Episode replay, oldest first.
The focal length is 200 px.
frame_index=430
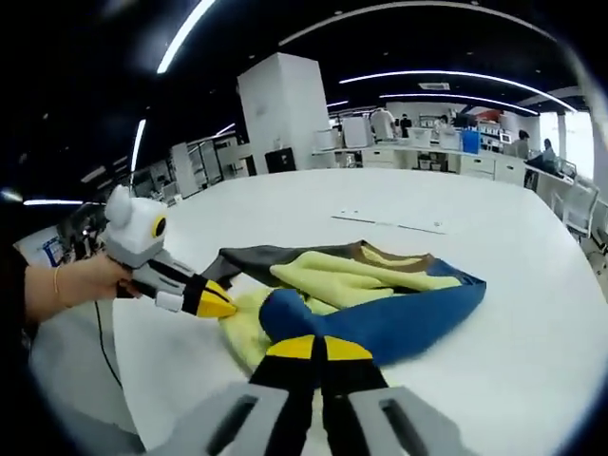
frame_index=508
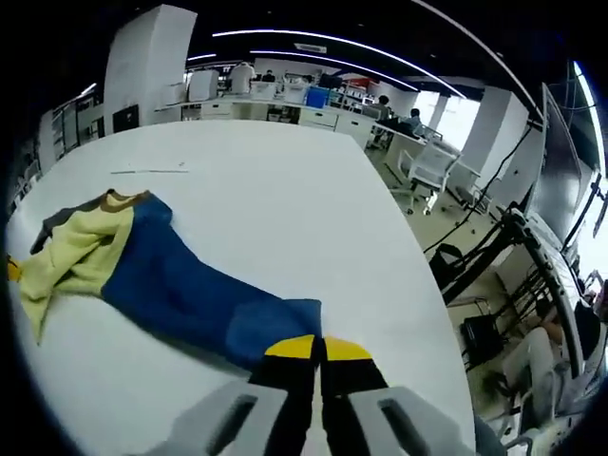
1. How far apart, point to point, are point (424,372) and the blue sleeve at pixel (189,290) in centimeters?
about 24 cm
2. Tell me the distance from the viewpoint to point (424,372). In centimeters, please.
about 15 cm
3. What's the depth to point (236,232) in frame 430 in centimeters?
about 52 cm
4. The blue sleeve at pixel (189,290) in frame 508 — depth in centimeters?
about 16 cm
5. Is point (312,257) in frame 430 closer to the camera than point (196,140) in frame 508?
yep
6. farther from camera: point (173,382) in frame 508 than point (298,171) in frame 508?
nope
